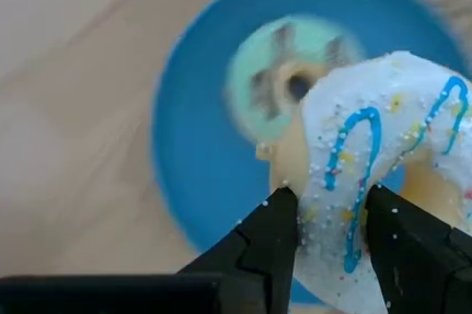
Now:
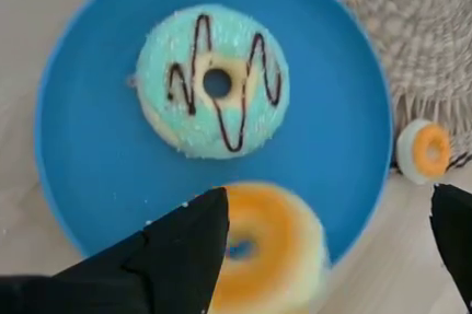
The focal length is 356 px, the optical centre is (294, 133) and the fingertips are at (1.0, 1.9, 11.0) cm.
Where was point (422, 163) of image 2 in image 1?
out of view
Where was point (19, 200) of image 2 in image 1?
[141, 195]
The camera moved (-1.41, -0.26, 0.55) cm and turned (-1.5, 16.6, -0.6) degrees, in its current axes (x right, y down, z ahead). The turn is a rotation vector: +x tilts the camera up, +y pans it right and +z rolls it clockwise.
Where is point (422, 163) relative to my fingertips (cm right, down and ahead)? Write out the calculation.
In image 1: out of view, so can't triangulate
Estimated depth ≈ 27.0 cm
Right of the camera = (x - centre x) · depth / focal length = (422 - 294) · 27.0 / 356 = 9.7 cm
Down from the camera = (y - centre y) · depth / focal length = (163 - 133) · 27.0 / 356 = 2.3 cm
From the fingertips = (right, down, depth) - fingertips = (9.7, 2.3, 27.0) - (1.0, 1.9, 11.0) = (8.7, 0.4, 16.0) cm
Would closing now pinch that exact spot? no
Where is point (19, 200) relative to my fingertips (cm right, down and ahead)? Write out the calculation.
In image 1: (141, 195)
Lens distortion: small, but the point shifts too little to triangulate reliably
Estimated depth ≈ 17.4 cm
Right of the camera ≈ -13.7 cm
Down from the camera ≈ 3.3 cm
From the fingertips = (right, down, depth) - fingertips = (-13.7, 3.3, 17.4) - (1.0, 1.9, 11.0) = (-14.7, 1.4, 6.4) cm
Would closing now pinch that exact spot? no
